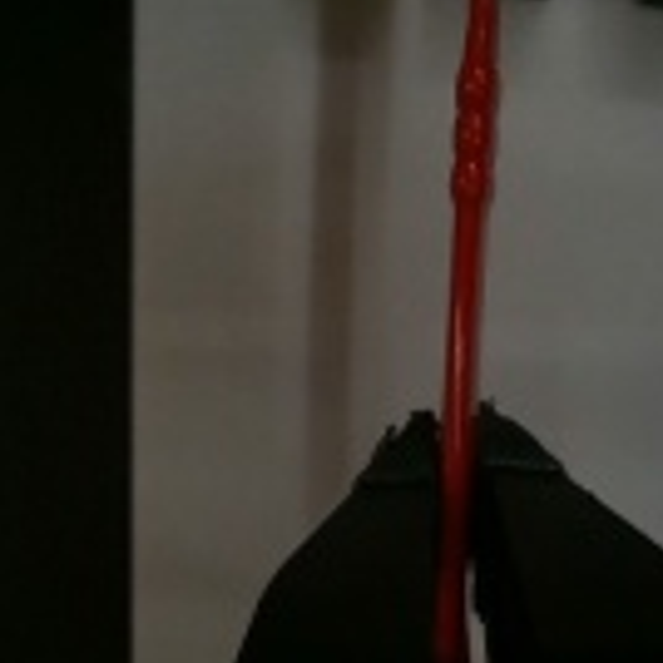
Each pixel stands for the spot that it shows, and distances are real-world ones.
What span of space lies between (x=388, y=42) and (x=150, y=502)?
13.0cm

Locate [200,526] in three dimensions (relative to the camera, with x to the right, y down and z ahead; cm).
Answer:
(-4.1, 4.6, 24.6)

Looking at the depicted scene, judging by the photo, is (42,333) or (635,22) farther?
(42,333)

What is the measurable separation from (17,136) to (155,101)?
0.166ft

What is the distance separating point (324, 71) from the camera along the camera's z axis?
241mm

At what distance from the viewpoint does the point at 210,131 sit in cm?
24.9

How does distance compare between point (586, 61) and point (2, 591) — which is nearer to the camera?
point (586, 61)

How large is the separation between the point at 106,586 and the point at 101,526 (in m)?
0.01

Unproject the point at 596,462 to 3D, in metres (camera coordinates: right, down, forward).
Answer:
(0.076, 0.028, 0.219)

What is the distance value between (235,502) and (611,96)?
144 mm

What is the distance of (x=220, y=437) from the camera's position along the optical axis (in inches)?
9.64

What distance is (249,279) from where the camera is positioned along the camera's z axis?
0.801 feet

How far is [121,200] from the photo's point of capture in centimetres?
25.6

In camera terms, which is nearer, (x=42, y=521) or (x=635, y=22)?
(x=635, y=22)

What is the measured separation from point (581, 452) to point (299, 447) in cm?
8.4

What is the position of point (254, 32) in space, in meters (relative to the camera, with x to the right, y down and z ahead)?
(-0.023, -0.069, 0.246)

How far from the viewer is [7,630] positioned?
26.1cm

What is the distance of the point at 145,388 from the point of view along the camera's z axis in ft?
0.82

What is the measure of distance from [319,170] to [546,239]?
70 millimetres

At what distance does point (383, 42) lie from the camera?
0.24 metres

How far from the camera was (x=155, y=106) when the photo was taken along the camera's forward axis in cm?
25.4
